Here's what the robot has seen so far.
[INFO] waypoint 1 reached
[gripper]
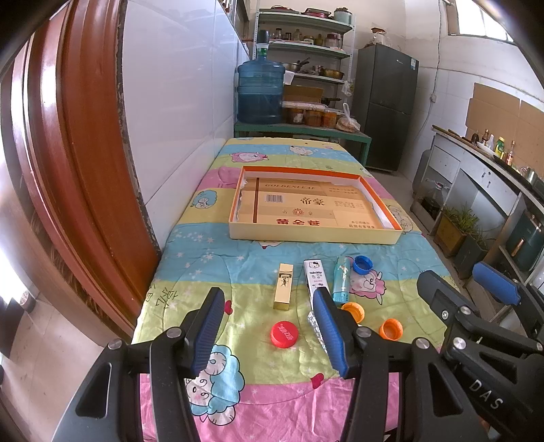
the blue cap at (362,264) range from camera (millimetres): 294
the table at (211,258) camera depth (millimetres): 291
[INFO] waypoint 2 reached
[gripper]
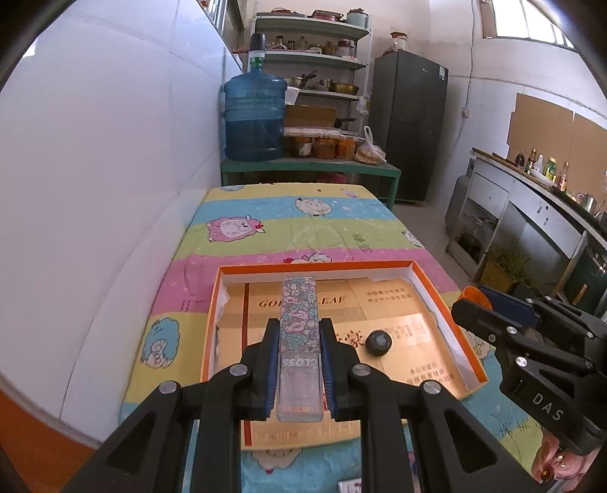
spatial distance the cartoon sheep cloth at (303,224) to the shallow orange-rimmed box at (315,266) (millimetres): 176
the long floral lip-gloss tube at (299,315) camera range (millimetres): 117
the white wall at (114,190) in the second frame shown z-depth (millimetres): 196
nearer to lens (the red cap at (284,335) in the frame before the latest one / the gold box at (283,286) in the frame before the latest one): red cap
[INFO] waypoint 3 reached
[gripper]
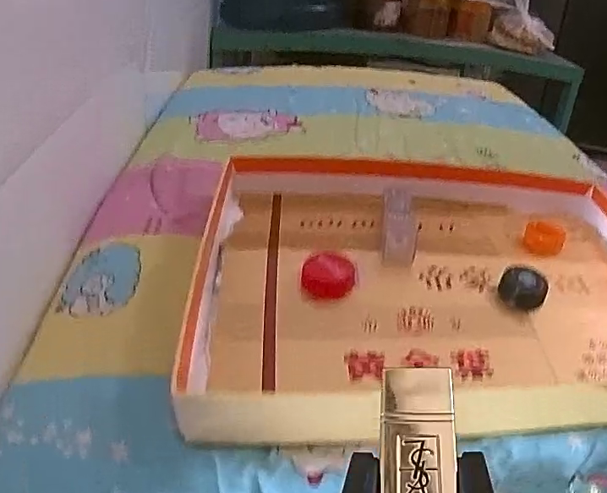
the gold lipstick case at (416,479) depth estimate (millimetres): 106
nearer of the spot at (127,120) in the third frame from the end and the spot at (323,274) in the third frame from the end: spot at (127,120) in the third frame from the end
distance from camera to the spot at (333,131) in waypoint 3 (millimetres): 529
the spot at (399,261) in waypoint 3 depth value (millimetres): 313
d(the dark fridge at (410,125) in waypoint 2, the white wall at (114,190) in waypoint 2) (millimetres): 2120
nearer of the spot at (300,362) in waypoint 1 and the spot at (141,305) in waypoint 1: spot at (300,362) in waypoint 1
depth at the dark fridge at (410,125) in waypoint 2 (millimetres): 1582
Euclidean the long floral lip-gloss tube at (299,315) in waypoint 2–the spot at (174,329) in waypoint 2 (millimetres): 215
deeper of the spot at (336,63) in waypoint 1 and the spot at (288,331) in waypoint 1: spot at (336,63) in waypoint 1
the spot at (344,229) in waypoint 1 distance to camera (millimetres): 311
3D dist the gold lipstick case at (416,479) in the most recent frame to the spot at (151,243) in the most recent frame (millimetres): 274
